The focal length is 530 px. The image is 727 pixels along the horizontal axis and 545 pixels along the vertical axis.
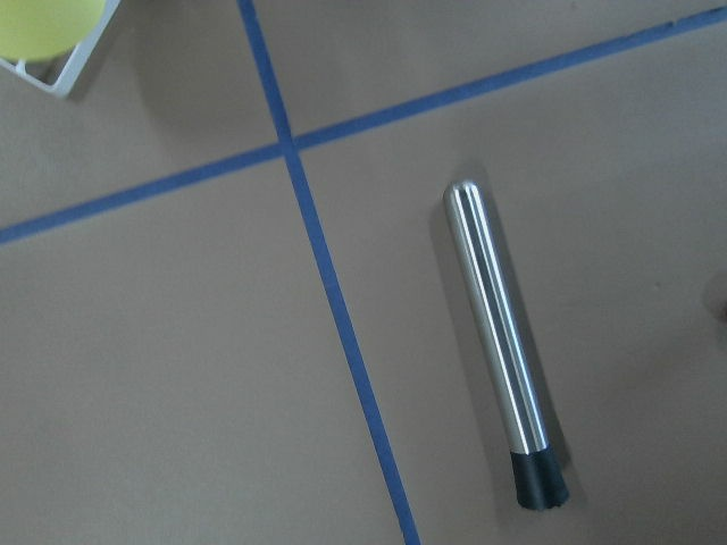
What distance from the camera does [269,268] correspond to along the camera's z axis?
1.173 feet

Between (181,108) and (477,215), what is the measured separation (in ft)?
0.699

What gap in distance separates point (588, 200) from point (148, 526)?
0.369m

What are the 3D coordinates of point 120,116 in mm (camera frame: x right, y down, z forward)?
(-165, -108, 359)

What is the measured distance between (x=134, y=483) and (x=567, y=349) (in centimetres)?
30.4

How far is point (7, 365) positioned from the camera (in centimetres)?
35.4

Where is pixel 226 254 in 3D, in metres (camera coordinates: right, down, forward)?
(-0.093, -0.014, 0.358)

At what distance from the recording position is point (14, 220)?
1.170 ft

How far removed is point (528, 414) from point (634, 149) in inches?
7.67

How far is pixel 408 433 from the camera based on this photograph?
0.355m

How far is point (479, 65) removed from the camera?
0.363 m

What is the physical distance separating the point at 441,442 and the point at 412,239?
5.44 inches

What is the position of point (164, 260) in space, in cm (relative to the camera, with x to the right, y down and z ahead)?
(-13.5, -1.0, 35.7)

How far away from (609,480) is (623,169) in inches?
8.32

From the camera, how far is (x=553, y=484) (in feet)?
1.110

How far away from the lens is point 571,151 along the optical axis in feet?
1.187

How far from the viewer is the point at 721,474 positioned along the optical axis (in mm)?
356

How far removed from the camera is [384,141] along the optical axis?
361 mm
